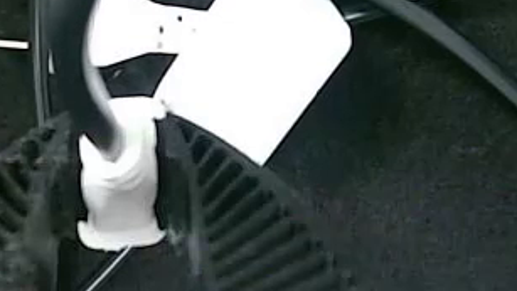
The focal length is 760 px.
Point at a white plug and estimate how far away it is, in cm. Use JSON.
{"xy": [120, 207], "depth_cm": 12.4}
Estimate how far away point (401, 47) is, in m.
0.162
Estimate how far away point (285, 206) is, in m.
0.107
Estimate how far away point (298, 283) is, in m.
0.094
